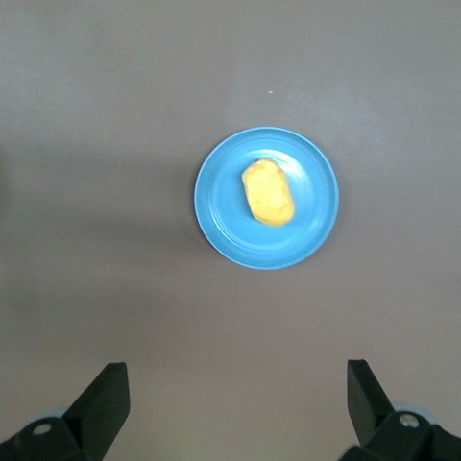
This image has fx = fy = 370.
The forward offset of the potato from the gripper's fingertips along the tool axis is 32.7cm.
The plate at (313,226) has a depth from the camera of 52.8cm.
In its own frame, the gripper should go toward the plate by 8.6cm to the right and 2.6cm up.
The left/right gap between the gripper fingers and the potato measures 2.3cm to the right.
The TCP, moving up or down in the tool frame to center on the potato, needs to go 7.3cm up.
